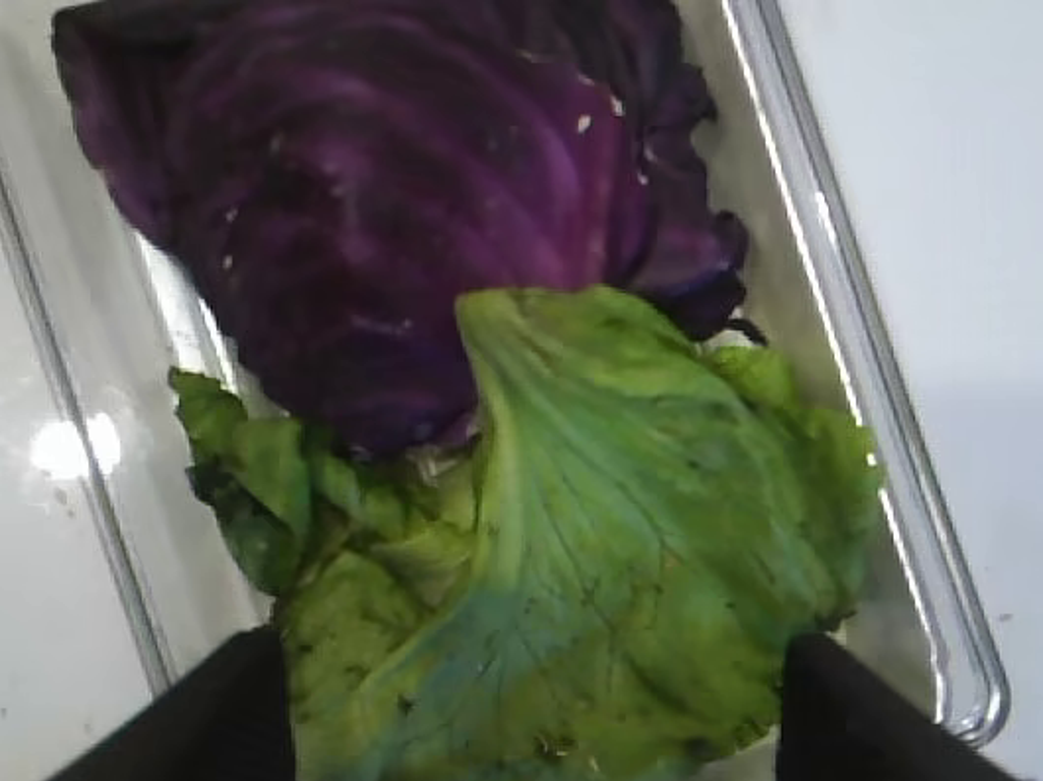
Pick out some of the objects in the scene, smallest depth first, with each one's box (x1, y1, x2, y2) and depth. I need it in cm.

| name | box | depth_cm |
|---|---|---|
| purple cabbage | [53, 0, 746, 454] | 16.5 |
| green lettuce leaf | [169, 370, 315, 596] | 18.4 |

